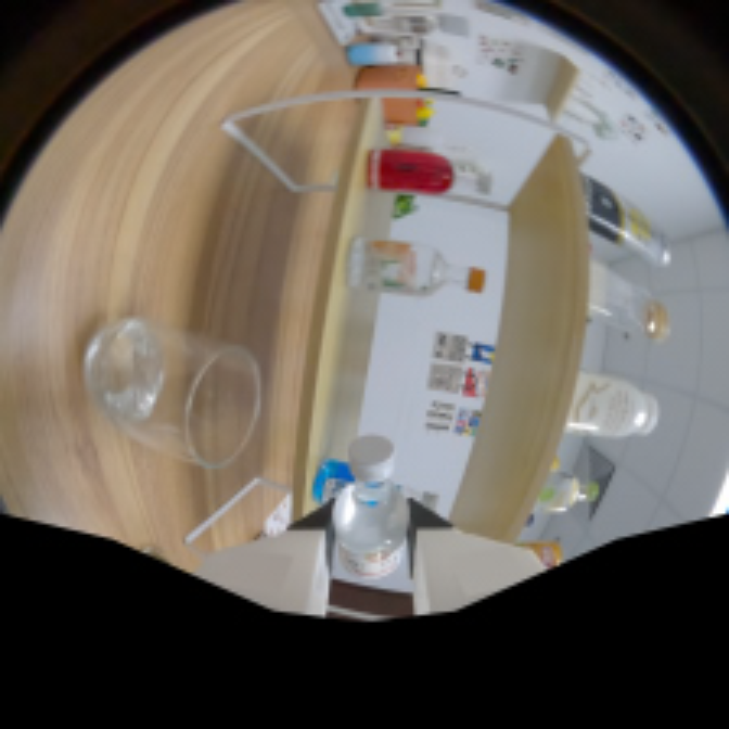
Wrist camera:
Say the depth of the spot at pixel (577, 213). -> roughly 5.2 inches
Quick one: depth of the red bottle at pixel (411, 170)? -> roughly 6.8 inches
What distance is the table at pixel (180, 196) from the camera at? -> roughly 7.0 inches
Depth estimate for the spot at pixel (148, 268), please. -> roughly 6.8 inches
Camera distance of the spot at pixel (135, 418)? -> roughly 4.0 inches
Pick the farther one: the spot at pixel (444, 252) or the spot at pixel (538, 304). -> the spot at pixel (444, 252)
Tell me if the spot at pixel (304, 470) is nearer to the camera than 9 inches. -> yes
